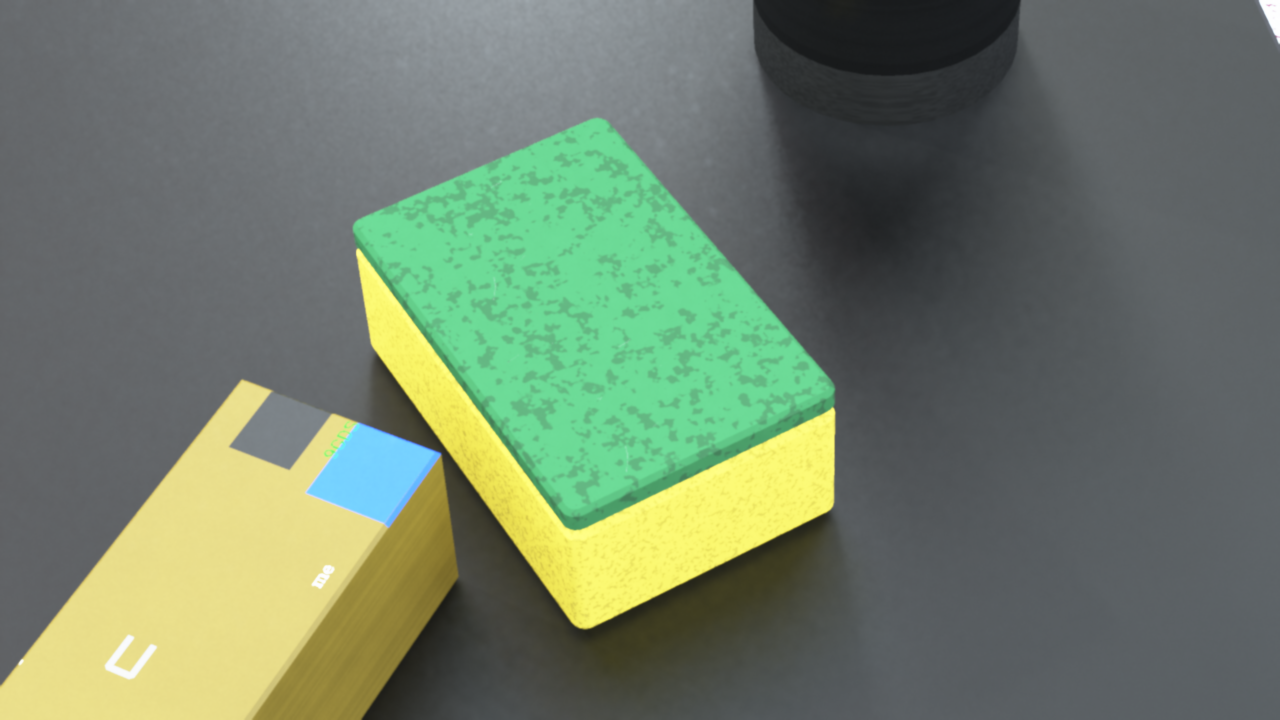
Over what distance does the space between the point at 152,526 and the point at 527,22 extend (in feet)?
0.630

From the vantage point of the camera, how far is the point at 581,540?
1.767ft

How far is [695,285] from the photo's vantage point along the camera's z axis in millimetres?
569

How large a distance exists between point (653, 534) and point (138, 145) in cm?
17.6

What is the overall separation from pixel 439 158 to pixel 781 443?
13.5 centimetres

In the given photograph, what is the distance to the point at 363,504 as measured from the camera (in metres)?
0.534

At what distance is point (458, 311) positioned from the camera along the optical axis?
1.861 feet

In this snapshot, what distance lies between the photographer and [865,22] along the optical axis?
2.061 ft

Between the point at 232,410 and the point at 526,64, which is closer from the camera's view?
the point at 232,410

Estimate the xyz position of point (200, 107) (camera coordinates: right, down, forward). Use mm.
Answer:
(-99, -57, 663)

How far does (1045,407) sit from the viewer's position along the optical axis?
59.3cm

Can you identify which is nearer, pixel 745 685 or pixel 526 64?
pixel 745 685

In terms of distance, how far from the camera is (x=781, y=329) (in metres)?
0.561

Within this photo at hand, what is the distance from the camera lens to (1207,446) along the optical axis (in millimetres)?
585

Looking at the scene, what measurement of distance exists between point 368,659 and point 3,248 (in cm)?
15.1

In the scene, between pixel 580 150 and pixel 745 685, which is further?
pixel 580 150

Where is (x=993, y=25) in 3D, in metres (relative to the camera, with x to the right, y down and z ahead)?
(0.077, -0.073, 0.641)
